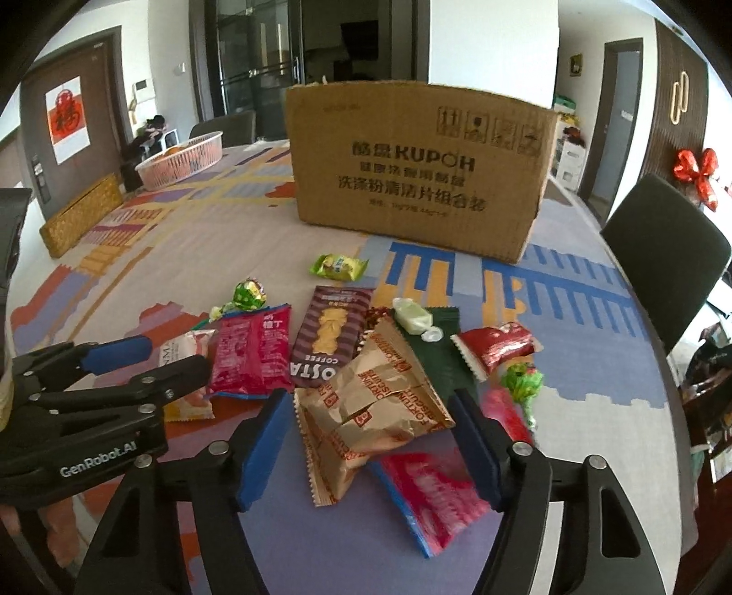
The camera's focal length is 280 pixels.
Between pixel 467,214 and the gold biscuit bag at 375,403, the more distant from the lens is pixel 467,214.
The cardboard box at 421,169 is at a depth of 0.205m.
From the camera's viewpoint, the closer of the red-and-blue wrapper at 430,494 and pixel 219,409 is the red-and-blue wrapper at 430,494.
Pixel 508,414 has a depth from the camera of 0.114m.
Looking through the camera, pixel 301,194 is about 0.260m away.
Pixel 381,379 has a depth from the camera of 0.115m.
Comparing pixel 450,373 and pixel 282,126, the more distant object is pixel 282,126.
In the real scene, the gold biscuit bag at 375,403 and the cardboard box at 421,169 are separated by 0.186m, point to point.
